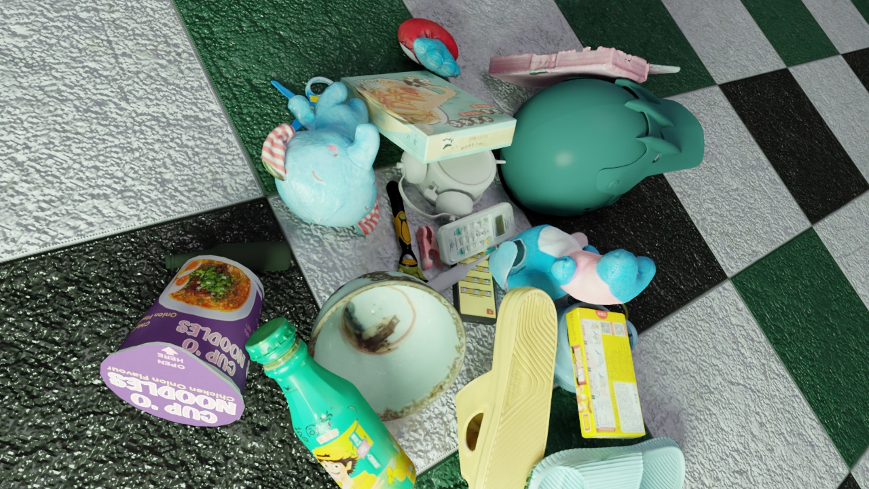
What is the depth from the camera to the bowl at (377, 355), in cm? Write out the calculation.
Edge pixels: (336, 289), (447, 389)
Physical size across the line of sight ≈ 15.5 cm
Apparent size = sqrt((447 - 336)^2 + (389 - 289)^2) = 149 px
Focal length ≈ 620 px
Depth = focal length * physical size / apparent size = 620 * 15.5 / 149 = 64.5 cm
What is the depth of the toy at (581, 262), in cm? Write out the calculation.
Edge pixels: (495, 249), (647, 285)
Physical size across the line of sight ≈ 19.8 cm
Apparent size = sqrt((647 - 495)^2 + (285 - 249)^2) = 156 px
Depth = focal length * physical size / apparent size = 620 * 19.8 / 156 = 78.7 cm
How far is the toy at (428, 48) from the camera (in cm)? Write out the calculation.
Edge pixels: (397, 32), (460, 71)
Physical size across the line of sight ≈ 10.7 cm
Apparent size = sqrt((460 - 397)^2 + (71 - 32)^2) = 74 px
Depth = focal length * physical size / apparent size = 620 * 10.7 / 74 = 89.6 cm
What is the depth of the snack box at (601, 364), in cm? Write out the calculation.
Edge pixels: (593, 308), (613, 438)
Physical size across the line of sight ≈ 15.8 cm
Apparent size = sqrt((613 - 593)^2 + (438 - 308)^2) = 132 px
Depth = focal length * physical size / apparent size = 620 * 15.8 / 132 = 74.2 cm
